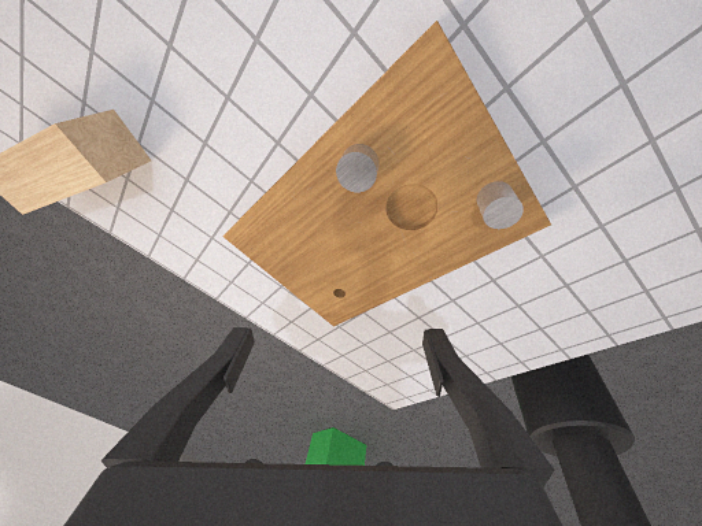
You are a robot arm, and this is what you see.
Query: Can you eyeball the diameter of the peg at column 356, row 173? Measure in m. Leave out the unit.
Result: 0.02
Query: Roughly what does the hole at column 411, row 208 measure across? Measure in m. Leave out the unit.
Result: 0.03
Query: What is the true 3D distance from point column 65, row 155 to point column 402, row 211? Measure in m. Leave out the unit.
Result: 0.19
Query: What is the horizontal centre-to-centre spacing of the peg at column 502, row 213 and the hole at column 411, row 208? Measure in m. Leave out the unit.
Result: 0.04
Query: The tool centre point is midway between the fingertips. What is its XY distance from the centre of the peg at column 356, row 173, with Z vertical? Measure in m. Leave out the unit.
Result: 0.06
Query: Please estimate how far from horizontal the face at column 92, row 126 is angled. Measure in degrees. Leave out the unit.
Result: 90
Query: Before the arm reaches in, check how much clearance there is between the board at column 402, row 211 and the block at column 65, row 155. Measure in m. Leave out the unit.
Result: 0.06
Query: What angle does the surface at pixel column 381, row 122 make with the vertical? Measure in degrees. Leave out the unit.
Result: 90
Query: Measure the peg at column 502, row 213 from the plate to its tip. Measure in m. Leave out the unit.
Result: 0.02
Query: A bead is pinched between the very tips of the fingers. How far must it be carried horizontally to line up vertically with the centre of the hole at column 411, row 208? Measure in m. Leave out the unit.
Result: 0.05
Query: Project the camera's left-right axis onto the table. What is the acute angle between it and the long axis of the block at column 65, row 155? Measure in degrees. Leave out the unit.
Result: 19
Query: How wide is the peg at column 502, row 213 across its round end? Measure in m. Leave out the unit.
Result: 0.02
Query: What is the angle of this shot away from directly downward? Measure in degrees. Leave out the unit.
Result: 40
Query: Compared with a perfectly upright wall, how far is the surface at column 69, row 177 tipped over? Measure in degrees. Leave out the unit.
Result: 90
